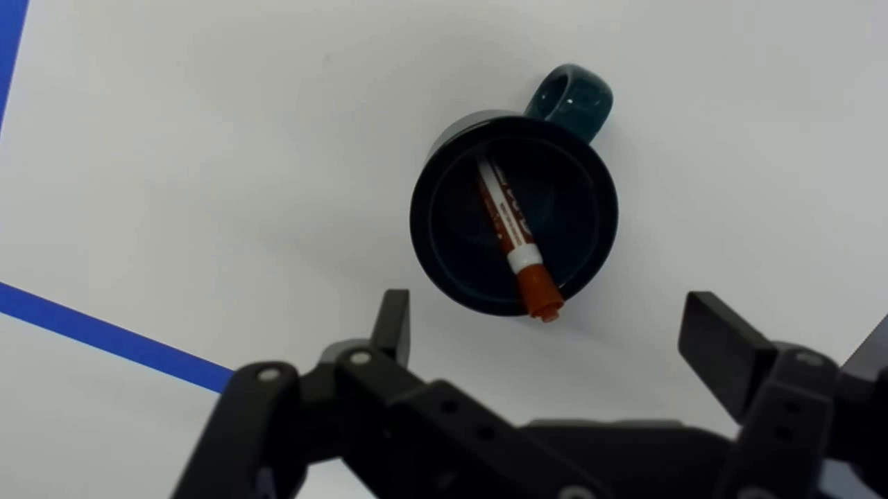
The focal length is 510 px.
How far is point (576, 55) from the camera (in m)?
0.31
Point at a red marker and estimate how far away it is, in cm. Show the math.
Location: (512, 221)
Endpoints: (500, 247), (530, 233)
Apparent span = √((530 - 500)² + (247 - 233)²) = 33 px
Physical span ≈ 1.7 cm
Distance from the camera = focal length · physical span / apparent span = 510 · 1.7 / 33 = 26.3 cm
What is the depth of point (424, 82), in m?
0.31
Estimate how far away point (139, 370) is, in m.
0.38
